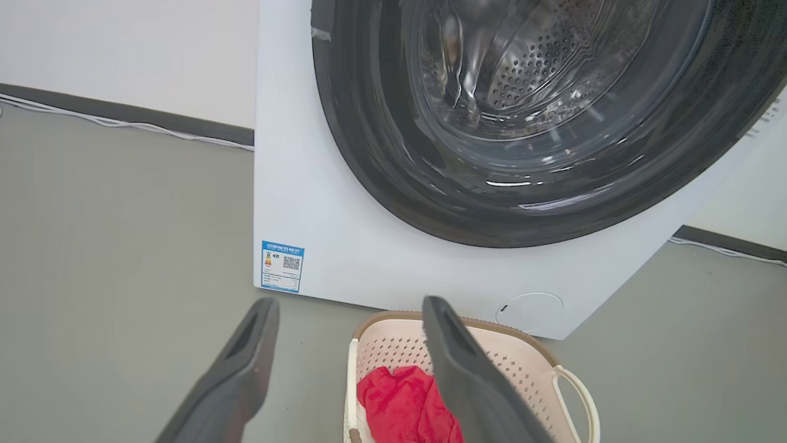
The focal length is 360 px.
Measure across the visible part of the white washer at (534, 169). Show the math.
Actual size ≈ 60.7 cm
Edge pixels: (255, 169), (732, 169)
Size in the image = 732 - 255 = 477 px
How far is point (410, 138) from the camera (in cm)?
43.4
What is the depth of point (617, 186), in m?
0.444
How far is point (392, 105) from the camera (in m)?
0.409
